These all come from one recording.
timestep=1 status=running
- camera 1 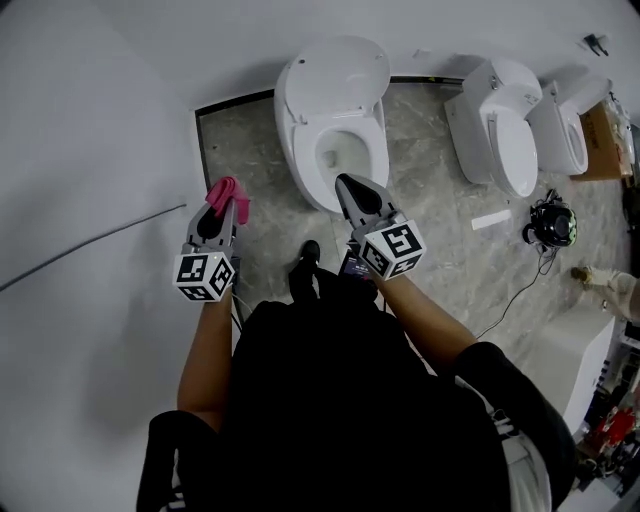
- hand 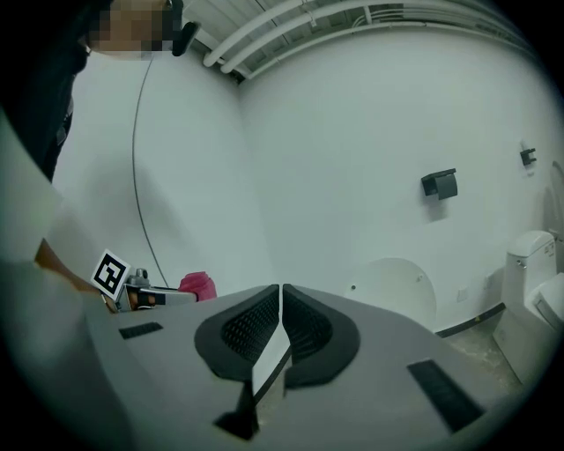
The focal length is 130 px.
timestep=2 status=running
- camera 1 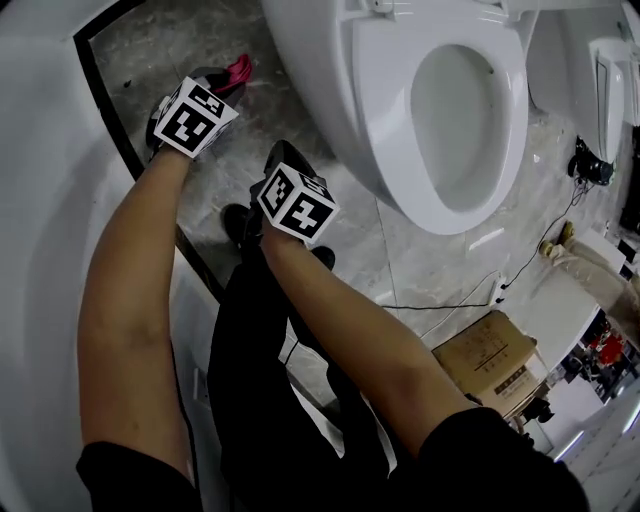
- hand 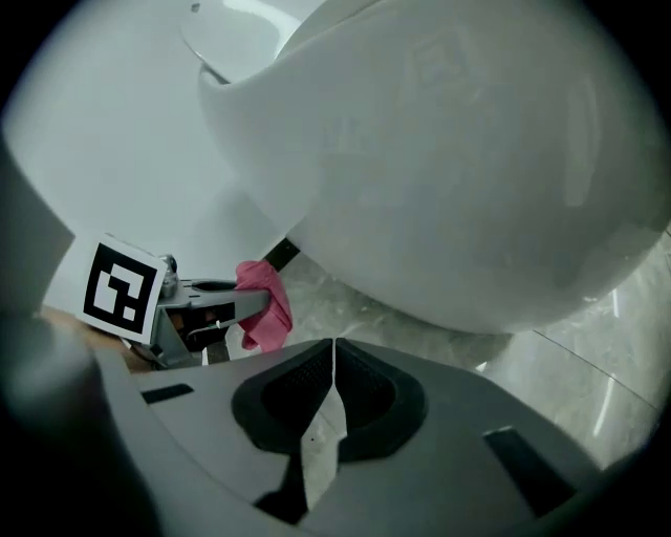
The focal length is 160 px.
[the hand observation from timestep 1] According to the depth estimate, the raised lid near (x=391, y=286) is 36.7 cm from the camera.
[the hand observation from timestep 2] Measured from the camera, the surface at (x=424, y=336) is 28.6 cm away.
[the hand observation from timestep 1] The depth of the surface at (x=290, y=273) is 89.8 cm.
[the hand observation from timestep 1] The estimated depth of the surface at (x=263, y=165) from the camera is 96.3 cm.
